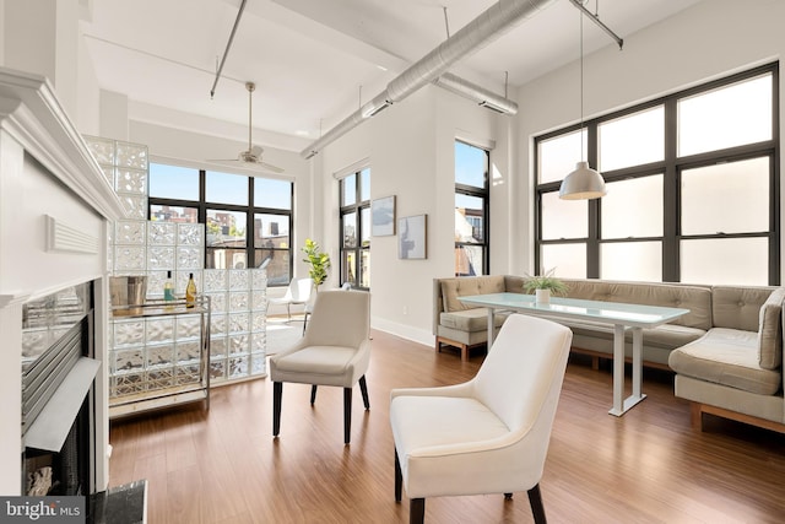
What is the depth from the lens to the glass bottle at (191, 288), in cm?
267.4
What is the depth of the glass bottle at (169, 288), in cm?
267.4
